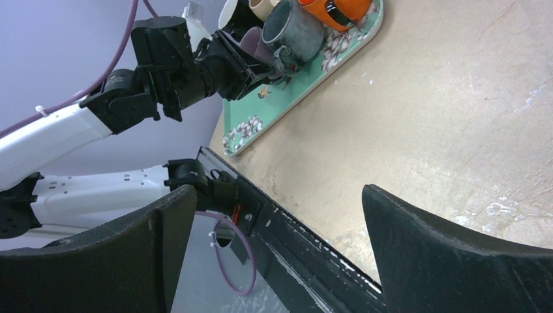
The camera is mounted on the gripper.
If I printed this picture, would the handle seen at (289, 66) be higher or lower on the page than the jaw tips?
higher

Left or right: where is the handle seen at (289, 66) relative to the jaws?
right

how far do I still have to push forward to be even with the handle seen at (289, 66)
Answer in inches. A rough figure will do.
13 in

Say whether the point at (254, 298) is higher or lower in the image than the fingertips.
lower

